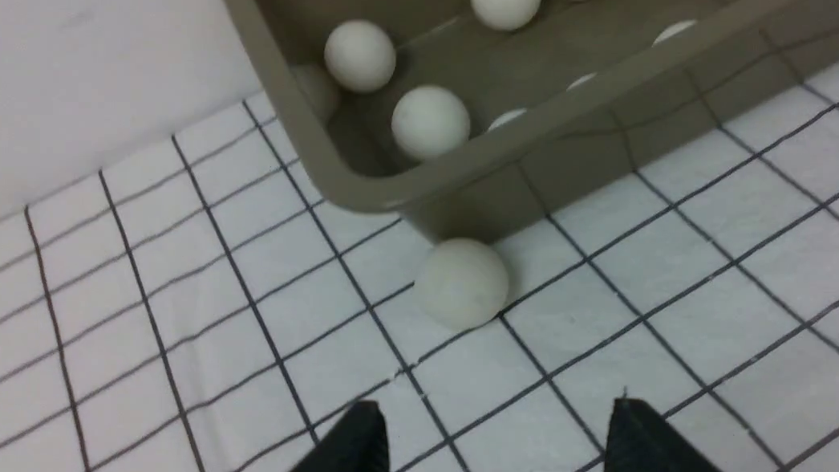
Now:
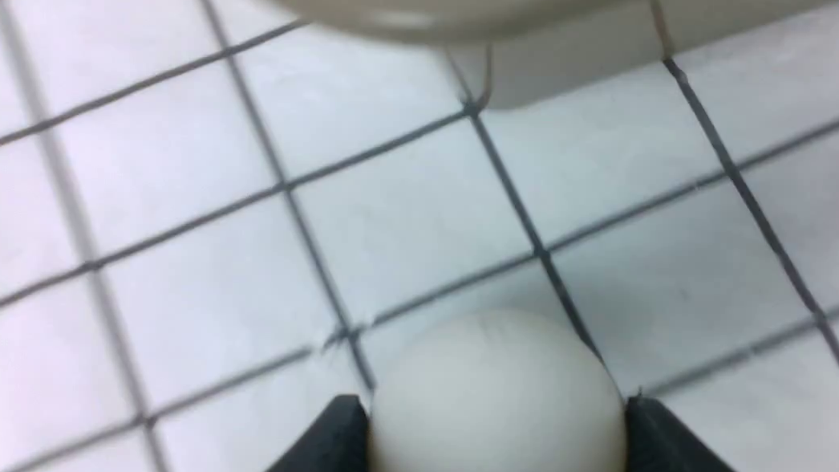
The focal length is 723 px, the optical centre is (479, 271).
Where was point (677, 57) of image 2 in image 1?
[553, 214]
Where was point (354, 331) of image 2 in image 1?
[409, 368]
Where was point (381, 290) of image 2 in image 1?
[426, 346]
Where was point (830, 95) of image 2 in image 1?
[631, 217]
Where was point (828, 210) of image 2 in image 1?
[637, 267]
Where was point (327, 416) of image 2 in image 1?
on the gripper
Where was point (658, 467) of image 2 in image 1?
on the gripper
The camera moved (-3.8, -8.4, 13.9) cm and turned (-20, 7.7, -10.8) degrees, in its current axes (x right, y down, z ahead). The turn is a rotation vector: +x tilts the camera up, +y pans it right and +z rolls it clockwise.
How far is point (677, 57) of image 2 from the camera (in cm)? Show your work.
In image 1: (553, 214)
Lens distortion: small
With the camera's turn undone = (553, 214) rotated by (20, -7.7, 10.8) degrees = (493, -49)
Shift in x = 493 − 677 = -184 px
Pixels from centre = 493 − 479 = 14 px
Depth = (focal length × move right − pixels from centre × move ahead) ÷ shift = (723 × (-3.8) − 14 × 13.9) ÷ (-184) = (-2747.4 − 194.6) ÷ (-184) = -2942 ÷ (-184) = 16.0 cm
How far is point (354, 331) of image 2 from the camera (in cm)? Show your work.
In image 1: (409, 368)
Lens distortion: small
With the camera's turn undone = (409, 368) rotated by (20, -7.7, 10.8) degrees = (313, 88)
Shift in y = 88 − 331 = -243 px
Pixels from centre = 88 − 271 = -183 px
Depth = (focal length × move down − pixels from centre × move ahead) ÷ shift = (723 × (-8.4) − (-183) × 13.9) ÷ (-243) = (-6073.2 − (-2543.7)) ÷ (-243) = -3529.5 ÷ (-243) = 14.5 cm
